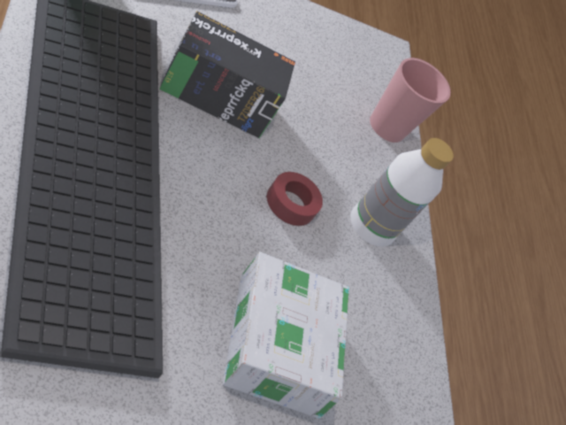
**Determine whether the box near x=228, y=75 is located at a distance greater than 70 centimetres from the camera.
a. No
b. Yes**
b

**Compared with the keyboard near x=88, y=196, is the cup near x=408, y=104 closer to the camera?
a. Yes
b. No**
b

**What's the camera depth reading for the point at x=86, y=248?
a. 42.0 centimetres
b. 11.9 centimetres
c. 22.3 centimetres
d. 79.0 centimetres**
d

